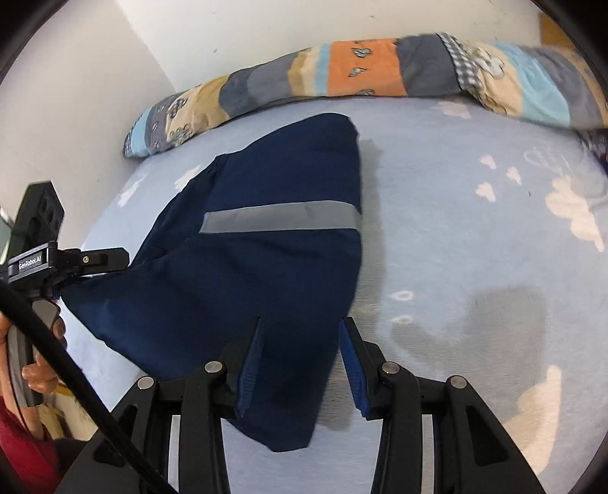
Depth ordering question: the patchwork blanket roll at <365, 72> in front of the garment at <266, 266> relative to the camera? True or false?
false
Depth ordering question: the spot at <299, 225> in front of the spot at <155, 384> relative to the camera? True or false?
false
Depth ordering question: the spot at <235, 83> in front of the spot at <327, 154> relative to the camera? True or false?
false
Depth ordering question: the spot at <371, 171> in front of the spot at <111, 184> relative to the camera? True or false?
true
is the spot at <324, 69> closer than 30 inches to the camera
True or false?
true
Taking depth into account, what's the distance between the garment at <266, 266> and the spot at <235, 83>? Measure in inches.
My estimate is 22.8 inches.
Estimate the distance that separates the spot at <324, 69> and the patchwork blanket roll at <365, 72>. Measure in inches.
Just about 3.7 inches.
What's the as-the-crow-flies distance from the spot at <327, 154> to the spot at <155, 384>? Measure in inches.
I'd say 9.2 inches.
